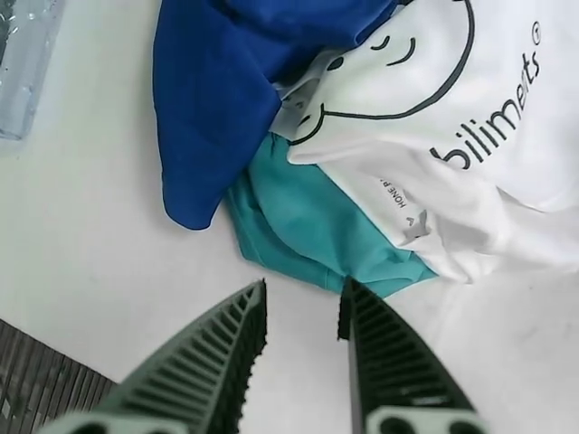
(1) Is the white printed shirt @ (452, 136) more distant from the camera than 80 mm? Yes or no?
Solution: yes
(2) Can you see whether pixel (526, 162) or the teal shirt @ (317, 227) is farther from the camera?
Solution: the teal shirt @ (317, 227)
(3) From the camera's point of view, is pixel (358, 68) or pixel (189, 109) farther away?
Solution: pixel (189, 109)
